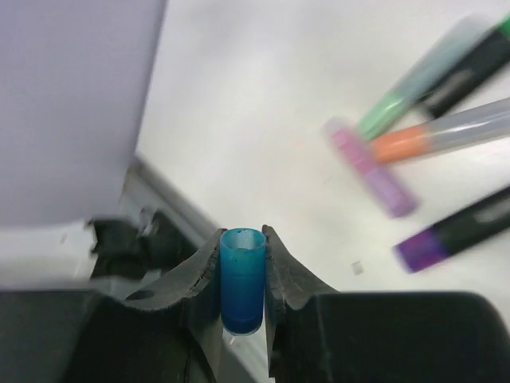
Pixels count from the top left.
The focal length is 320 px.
**Not the length, the width: how wide is the orange cap (cm)?**
2.4

**What's the biggest dimension of the orange cap (cm)?**
4.4

